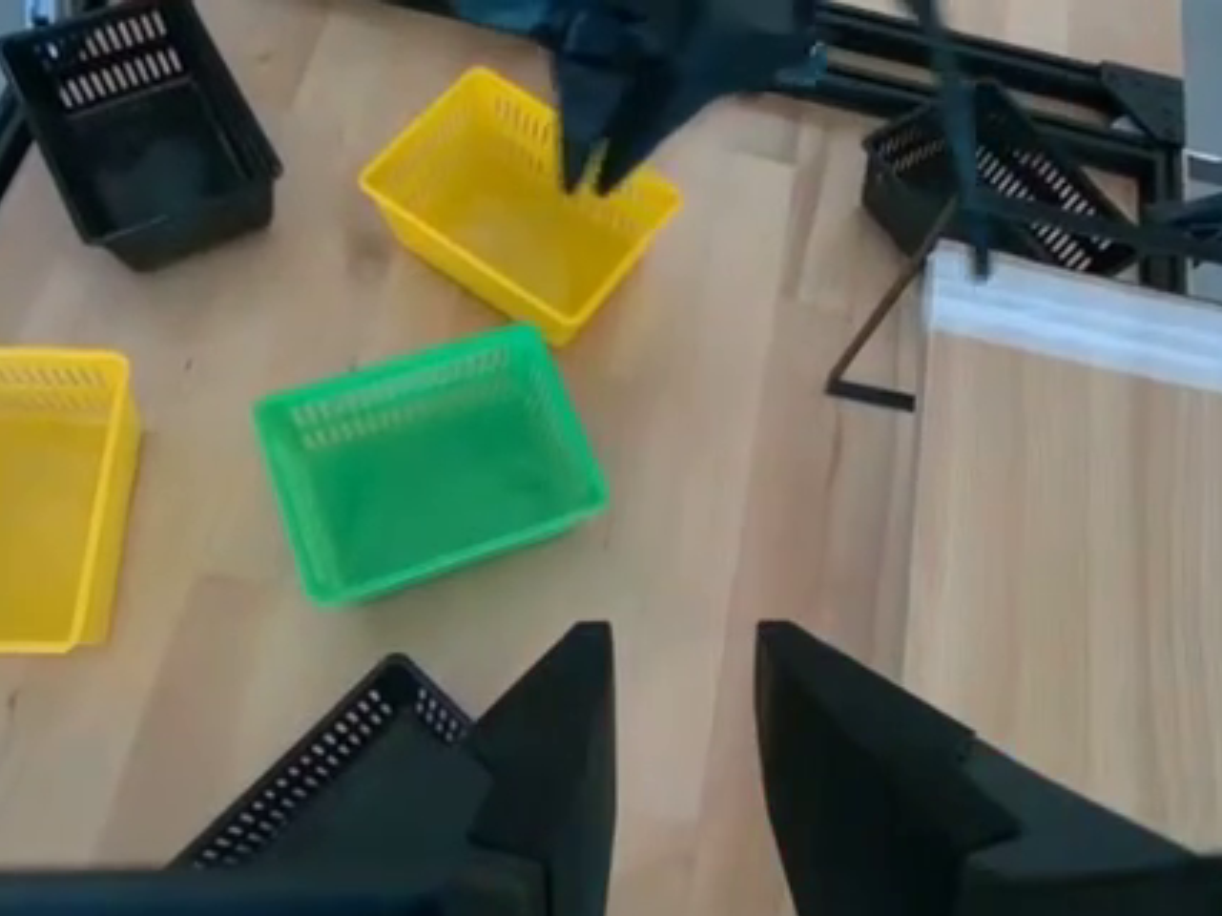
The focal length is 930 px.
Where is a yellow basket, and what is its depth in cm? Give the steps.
Position in the image: (542, 247)
Edges: (408, 128), (625, 273)
Span in the image = sqrt((625 - 408)^2 + (273 - 128)^2) = 261 px
True span ≈ 15.4 cm
Distance = focal length * true span / span in the image = 930 * 15.4 / 261 = 54.9 cm
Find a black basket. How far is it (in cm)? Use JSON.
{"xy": [161, 158], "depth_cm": 58.0}
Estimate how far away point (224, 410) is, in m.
0.529
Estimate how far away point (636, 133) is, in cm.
43.9
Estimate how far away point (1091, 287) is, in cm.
42.9
